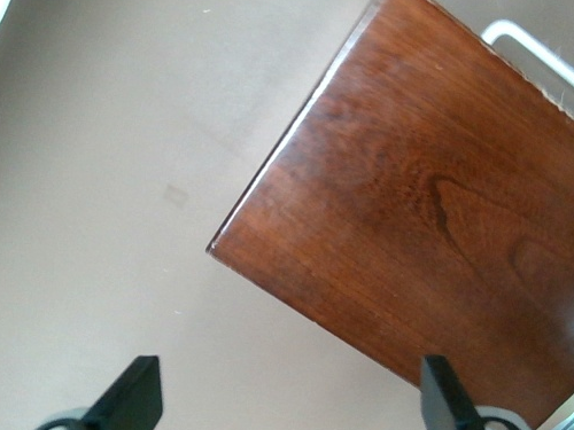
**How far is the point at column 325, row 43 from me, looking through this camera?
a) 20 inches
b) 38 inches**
a) 20 inches

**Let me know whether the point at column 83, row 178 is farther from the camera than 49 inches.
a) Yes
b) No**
b) No

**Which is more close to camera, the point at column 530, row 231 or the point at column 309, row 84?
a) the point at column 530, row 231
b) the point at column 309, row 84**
a) the point at column 530, row 231

